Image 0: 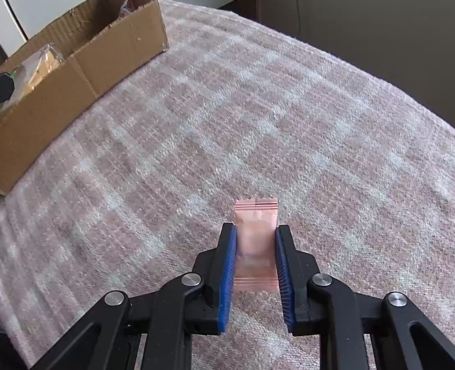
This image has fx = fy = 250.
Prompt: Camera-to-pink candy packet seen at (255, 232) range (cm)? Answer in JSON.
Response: {"answer_cm": 12}

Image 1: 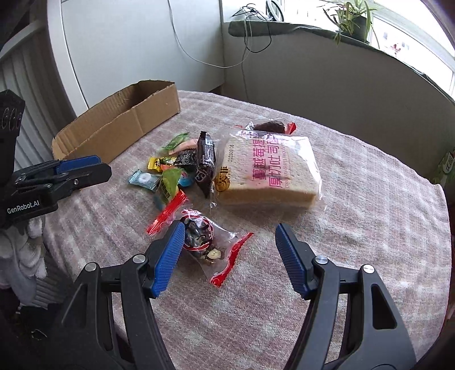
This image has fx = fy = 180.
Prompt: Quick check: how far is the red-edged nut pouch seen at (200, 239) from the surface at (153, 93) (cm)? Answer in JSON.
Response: {"answer_cm": 25}

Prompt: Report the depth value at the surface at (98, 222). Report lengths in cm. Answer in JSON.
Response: {"answer_cm": 17}

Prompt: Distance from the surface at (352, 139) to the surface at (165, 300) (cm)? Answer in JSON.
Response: {"answer_cm": 35}

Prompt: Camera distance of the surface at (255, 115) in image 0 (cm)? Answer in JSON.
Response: {"answer_cm": 19}

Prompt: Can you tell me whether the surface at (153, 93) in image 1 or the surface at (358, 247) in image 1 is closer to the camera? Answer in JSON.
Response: {"answer": "surface at (358, 247) in image 1"}

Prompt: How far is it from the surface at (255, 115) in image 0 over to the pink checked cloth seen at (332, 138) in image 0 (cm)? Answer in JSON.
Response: {"answer_cm": 6}

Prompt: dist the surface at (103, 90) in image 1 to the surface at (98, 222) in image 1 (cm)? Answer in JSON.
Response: {"answer_cm": 37}

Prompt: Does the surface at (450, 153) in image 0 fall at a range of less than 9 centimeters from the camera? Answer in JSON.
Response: {"answer": false}

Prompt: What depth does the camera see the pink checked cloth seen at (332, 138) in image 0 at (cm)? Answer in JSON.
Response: {"answer_cm": 18}

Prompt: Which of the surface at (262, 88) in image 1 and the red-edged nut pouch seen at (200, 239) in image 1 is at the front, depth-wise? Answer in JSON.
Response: {"answer": "red-edged nut pouch seen at (200, 239) in image 1"}

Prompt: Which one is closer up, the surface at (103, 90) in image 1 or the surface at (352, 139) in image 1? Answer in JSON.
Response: {"answer": "surface at (352, 139) in image 1"}

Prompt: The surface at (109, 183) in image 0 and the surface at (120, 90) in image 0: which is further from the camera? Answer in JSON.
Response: {"answer": "surface at (120, 90) in image 0"}

